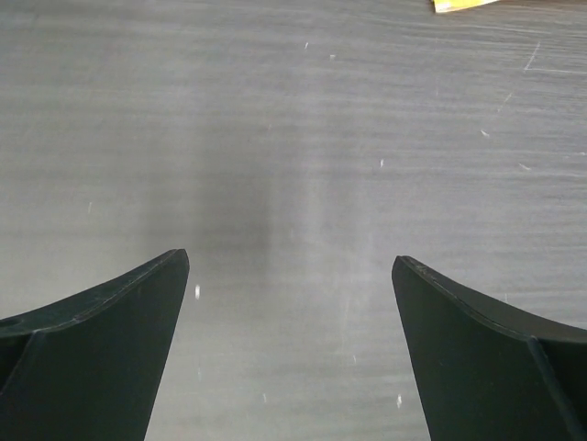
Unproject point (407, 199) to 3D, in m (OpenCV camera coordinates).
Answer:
(0.091, -0.016, 0.291)

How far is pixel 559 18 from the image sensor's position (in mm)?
312

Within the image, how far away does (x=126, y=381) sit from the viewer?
97 millimetres

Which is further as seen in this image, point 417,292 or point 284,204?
point 284,204

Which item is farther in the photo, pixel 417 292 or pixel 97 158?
pixel 97 158

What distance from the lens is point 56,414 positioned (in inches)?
2.83

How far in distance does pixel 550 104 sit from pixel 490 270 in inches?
6.14

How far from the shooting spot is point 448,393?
0.317 ft

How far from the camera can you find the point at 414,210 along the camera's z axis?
0.957ft

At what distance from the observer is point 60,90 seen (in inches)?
9.74

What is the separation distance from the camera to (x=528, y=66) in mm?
308

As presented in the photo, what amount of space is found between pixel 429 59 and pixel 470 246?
0.159 metres

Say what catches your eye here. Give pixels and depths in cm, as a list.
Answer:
- table (291, 257): 27.6 cm

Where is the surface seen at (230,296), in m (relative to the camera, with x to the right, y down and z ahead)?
(-0.048, 0.057, 0.268)

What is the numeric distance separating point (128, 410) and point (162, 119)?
209mm

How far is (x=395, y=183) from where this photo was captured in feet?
0.947

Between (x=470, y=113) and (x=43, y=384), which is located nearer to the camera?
(x=43, y=384)

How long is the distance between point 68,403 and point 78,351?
0.010 m
